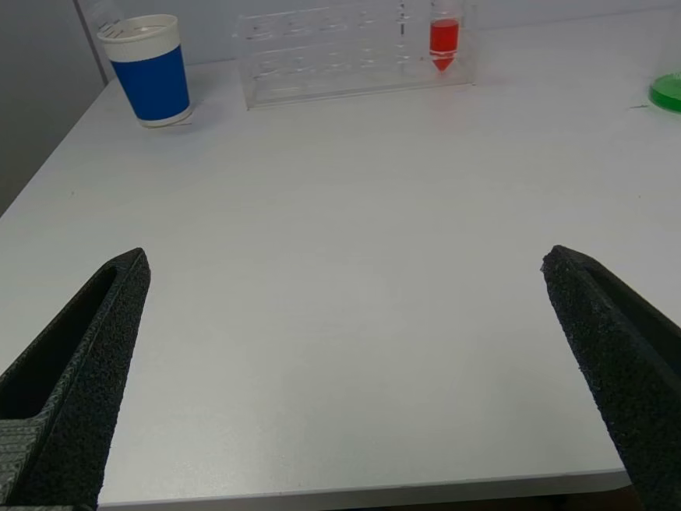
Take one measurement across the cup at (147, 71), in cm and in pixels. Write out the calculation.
Physical size ≈ 6.7 cm
Edges: (117, 76), (184, 66)
Size in pixels = √((184 − 117)² + (76 − 66)²) = 68 px
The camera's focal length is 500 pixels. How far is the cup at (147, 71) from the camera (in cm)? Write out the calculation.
Distance from the camera = focal length × physical size ÷ size in pixels = 500 × 6.7 ÷ 68 = 49.3 cm
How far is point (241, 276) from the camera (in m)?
0.332
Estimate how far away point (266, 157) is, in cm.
45.1
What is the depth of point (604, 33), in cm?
58.4
